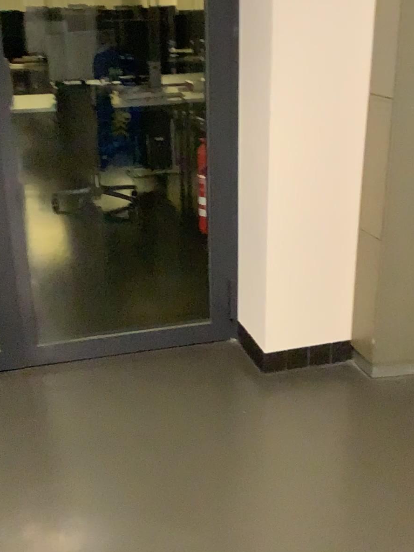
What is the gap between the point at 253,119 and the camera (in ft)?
9.53

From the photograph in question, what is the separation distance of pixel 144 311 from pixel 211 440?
3.53 ft

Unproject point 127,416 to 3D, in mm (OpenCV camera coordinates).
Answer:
(-287, 505, 2638)

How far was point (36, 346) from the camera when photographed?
3.03 m

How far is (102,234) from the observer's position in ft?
14.5

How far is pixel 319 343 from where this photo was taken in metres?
3.04

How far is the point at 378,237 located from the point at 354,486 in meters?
0.93

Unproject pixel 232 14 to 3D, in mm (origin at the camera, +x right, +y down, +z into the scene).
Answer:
(94, -981, 2794)

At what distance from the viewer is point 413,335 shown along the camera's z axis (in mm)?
2918

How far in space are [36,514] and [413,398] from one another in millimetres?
1407

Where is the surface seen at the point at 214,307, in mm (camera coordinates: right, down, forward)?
(33, 141, 3261)

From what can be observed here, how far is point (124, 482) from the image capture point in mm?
2282

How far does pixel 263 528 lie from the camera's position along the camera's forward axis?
2.08m

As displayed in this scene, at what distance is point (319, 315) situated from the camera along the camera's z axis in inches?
118

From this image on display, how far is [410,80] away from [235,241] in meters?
0.95

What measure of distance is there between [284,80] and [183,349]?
3.91 feet

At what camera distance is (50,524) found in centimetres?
210
